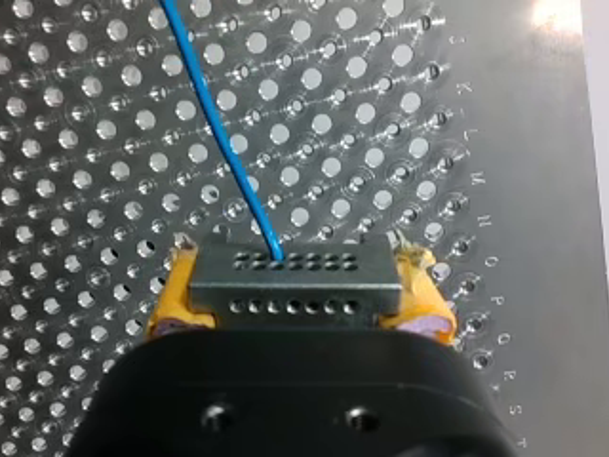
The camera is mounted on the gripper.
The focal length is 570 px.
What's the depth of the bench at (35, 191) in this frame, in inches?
The bench at (35, 191) sits about 11.2 inches away.
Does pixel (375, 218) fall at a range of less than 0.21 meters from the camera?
No.
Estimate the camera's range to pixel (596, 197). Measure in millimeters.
It's about 261 millimeters away.
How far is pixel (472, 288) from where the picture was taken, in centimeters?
Pixel (472, 288) sits about 27.7 centimeters away.
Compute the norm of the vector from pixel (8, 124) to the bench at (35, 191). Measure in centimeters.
About 3.4 centimeters.
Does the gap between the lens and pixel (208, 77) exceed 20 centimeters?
Yes.
